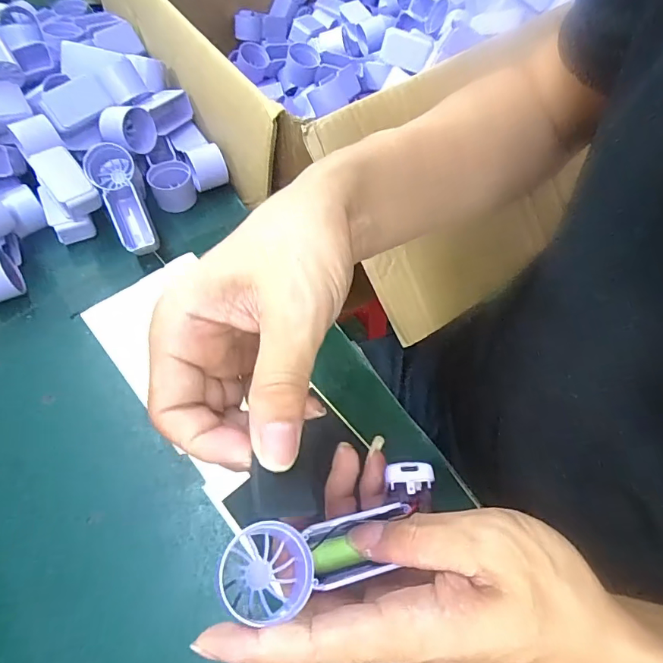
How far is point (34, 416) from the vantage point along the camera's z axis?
1.111 ft

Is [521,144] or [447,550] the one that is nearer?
[447,550]

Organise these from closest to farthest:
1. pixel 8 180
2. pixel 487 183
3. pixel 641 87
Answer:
1. pixel 641 87
2. pixel 487 183
3. pixel 8 180

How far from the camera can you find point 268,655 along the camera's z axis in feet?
0.576

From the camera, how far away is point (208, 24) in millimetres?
762

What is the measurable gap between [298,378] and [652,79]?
8.14 inches

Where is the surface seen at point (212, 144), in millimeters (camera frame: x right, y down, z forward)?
(-117, -183, 446)

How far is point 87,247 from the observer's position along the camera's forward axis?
425 millimetres

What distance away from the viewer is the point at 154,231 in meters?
0.404

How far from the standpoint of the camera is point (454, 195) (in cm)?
28.9

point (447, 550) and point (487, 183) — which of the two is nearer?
point (447, 550)

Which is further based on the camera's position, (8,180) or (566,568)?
(8,180)

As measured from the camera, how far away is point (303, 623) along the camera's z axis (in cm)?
18.2

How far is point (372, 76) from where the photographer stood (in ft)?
1.885

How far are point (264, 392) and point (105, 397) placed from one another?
228 mm

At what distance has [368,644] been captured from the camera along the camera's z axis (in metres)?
0.175

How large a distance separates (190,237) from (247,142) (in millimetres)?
102

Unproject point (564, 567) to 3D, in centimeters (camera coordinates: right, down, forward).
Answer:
(9.7, 9.8, 19.1)

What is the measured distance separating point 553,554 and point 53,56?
601mm

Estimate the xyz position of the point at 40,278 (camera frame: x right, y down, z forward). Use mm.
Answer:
(-256, -47, 403)

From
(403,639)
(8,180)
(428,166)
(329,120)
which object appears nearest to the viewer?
(403,639)

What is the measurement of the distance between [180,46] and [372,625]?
0.486 m

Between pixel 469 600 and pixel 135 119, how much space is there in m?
0.459
